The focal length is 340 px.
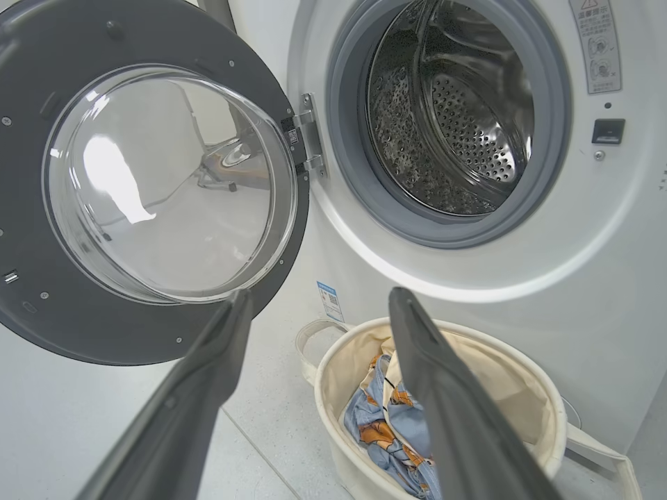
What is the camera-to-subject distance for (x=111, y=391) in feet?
2.650

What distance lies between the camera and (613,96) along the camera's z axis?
0.284 meters

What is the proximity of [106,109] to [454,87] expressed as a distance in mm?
629

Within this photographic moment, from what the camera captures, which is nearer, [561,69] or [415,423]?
[561,69]

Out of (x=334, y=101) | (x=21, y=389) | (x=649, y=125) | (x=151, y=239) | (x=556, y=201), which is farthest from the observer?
(x=21, y=389)

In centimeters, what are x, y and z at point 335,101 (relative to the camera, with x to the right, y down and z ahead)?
(0.1, -22.0, 50.5)

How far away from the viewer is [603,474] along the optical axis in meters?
0.471

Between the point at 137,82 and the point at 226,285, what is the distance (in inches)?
11.08

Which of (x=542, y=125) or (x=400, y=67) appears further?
(x=400, y=67)

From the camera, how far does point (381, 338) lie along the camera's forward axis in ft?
1.821

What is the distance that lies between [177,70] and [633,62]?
0.447m

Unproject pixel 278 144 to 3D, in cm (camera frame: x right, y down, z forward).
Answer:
(-8.4, -15.7, 50.2)

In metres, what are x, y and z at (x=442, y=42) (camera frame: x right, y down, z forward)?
(0.207, -0.397, 0.651)

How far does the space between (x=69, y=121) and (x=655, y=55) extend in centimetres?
52.3

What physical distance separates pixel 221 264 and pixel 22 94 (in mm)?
293

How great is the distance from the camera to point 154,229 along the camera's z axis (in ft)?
1.410

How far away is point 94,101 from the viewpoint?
13.91 inches

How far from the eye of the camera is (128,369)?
86.7cm

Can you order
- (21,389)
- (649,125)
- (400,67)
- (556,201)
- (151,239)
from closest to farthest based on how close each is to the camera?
(649,125)
(556,201)
(151,239)
(400,67)
(21,389)

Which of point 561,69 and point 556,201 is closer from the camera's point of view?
point 561,69

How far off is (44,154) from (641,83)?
54.4 cm

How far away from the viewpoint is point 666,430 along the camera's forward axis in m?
0.506

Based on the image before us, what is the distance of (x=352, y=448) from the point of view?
374mm
